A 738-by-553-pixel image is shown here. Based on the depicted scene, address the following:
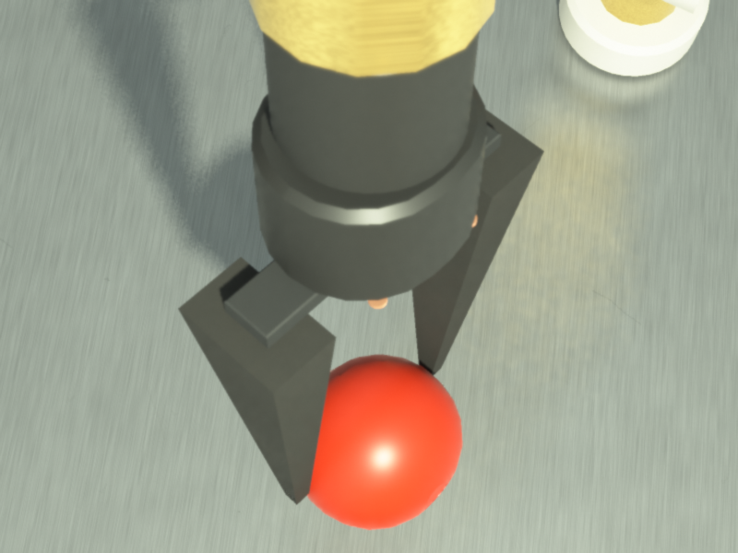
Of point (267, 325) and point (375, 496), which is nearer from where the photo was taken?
point (267, 325)

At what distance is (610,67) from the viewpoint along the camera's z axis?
2.731ft

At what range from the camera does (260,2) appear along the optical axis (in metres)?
0.261

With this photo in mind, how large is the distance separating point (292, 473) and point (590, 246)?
1.441ft

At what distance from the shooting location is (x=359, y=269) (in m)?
0.318

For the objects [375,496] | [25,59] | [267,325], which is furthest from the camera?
[25,59]

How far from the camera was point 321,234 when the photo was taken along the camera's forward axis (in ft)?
1.010

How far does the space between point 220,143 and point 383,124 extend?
0.555m

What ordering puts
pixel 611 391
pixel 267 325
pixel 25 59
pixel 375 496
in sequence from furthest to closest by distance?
pixel 25 59 → pixel 611 391 → pixel 375 496 → pixel 267 325

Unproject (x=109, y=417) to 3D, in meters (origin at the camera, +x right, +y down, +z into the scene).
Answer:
(-0.150, 0.081, 0.770)

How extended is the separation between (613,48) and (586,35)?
0.019 meters

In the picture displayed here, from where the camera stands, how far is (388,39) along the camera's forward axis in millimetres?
253

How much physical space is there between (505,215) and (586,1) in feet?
1.542

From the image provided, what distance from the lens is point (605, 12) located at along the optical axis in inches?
32.12

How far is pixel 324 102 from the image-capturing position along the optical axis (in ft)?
0.905

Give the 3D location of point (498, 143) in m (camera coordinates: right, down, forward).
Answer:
(0.035, -0.036, 0.364)

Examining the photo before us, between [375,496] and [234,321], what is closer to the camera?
[234,321]

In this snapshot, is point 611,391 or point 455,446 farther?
point 611,391

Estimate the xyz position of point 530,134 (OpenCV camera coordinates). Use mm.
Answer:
(101, -89, 828)

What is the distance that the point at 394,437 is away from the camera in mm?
427

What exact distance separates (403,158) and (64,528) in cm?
52.0

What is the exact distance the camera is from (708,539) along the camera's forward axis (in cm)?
75.2

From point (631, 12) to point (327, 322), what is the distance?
0.856 ft
